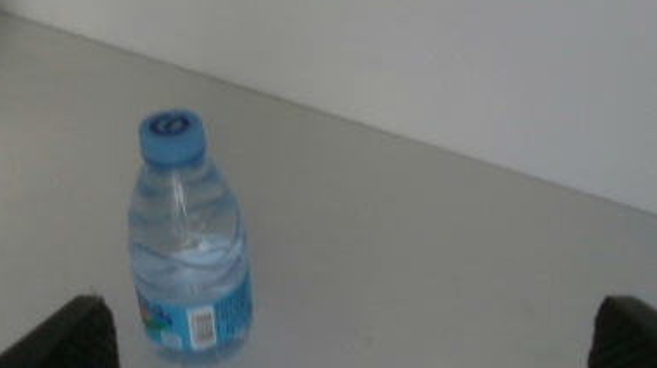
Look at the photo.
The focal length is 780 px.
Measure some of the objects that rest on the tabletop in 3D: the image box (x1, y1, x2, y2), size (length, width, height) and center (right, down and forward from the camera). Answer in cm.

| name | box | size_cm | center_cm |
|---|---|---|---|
| clear plastic water bottle | [130, 111, 252, 356] | [5.2, 4.2, 16.8] | [-7.3, 4.7, 41.9] |

